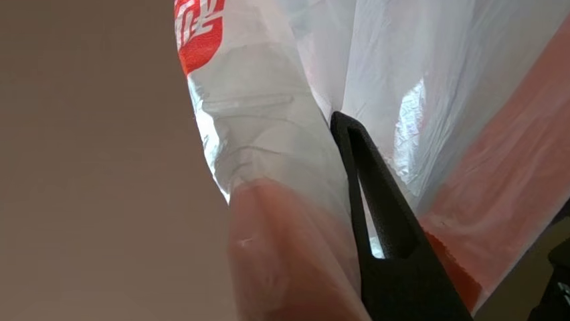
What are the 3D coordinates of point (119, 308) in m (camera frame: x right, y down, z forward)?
(-0.284, 0.253, 0.760)

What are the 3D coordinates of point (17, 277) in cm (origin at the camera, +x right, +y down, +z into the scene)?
(-45.3, 19.8, 75.0)

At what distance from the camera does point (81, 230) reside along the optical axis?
76.0cm

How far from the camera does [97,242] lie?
29.96 inches

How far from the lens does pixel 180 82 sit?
785 millimetres

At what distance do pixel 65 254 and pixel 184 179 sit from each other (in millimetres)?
236

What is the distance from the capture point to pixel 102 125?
0.768 metres

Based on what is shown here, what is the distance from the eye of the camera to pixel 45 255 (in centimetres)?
75.4

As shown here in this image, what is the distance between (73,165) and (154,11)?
310 millimetres

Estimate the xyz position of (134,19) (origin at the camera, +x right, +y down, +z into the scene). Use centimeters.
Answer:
(-27.1, -25.4, 77.8)

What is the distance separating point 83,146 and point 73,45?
179 mm

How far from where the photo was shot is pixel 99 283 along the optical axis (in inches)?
29.88

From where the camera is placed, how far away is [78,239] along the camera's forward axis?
75.9cm

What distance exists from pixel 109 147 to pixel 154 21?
0.240 metres

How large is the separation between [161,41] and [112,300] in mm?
462

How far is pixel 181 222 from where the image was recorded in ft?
2.546

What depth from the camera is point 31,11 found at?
75.9 centimetres

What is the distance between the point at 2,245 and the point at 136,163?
0.259 meters
